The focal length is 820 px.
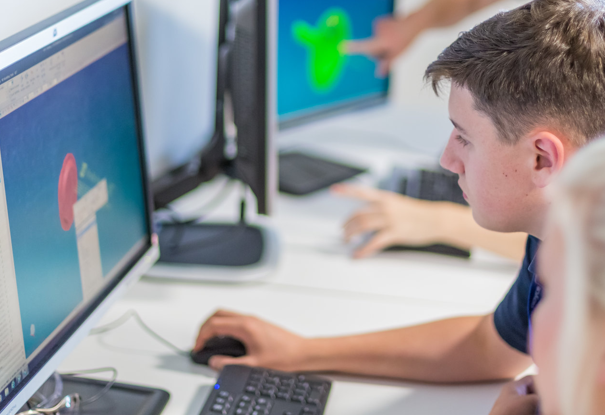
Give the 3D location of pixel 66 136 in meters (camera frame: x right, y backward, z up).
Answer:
(-0.27, -0.95, 0.08)

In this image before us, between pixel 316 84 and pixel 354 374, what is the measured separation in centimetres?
75

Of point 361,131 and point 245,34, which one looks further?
point 361,131

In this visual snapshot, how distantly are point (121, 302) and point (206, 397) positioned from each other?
28 centimetres

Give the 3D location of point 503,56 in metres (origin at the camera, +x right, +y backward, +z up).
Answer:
(0.22, -0.88, 0.17)

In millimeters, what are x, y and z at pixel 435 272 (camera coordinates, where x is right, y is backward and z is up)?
(227, -1394, -112)

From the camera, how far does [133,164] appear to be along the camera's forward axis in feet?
3.80

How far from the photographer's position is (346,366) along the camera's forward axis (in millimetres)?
1110

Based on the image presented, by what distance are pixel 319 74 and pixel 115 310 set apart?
679 mm

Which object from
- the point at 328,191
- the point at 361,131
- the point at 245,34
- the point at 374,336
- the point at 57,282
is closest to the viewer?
the point at 57,282

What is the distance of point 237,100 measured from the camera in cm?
141

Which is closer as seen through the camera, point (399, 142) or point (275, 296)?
point (275, 296)

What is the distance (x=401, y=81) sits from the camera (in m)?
2.83

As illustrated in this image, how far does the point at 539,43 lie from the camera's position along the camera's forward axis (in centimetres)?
87

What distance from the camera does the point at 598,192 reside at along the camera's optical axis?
1.77 ft

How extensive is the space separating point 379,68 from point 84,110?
97 cm

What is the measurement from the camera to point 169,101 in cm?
164

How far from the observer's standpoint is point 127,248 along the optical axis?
3.77 ft

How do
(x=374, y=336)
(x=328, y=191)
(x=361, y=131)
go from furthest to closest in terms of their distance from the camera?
1. (x=361, y=131)
2. (x=328, y=191)
3. (x=374, y=336)

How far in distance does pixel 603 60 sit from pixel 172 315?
28.5 inches

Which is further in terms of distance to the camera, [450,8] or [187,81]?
[450,8]

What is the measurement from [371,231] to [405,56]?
1.40 meters

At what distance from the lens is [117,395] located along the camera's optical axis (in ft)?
3.49
